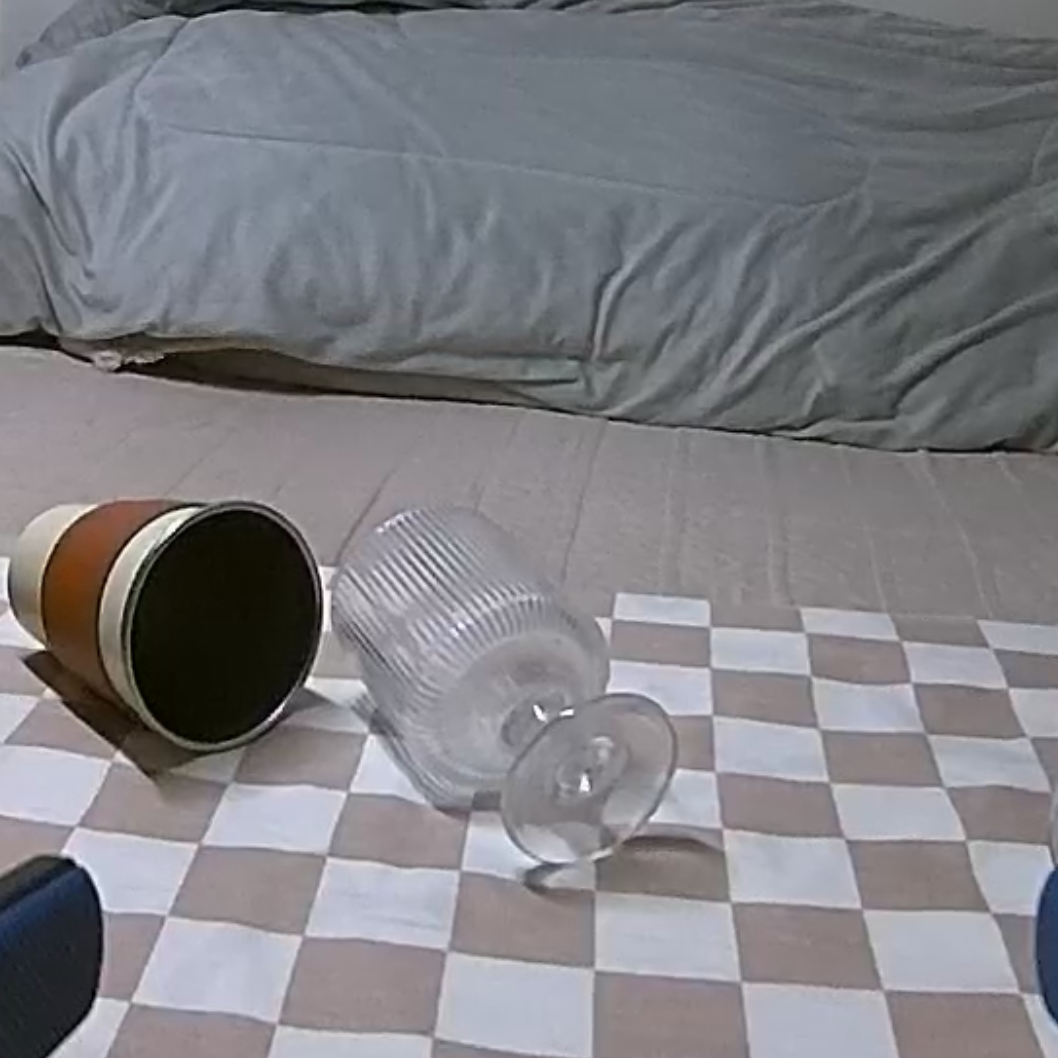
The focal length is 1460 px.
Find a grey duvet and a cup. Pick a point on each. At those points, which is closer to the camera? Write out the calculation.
Grey duvet: pixel (599, 189), depth: about 117.9 cm
Cup: pixel (186, 612), depth: about 47.2 cm
Depths: 47.2 < 117.9
Answer: cup
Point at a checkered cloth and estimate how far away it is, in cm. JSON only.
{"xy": [359, 1033], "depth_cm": 34.4}
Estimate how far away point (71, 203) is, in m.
1.126
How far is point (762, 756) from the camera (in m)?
0.495
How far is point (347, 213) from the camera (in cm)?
114.1
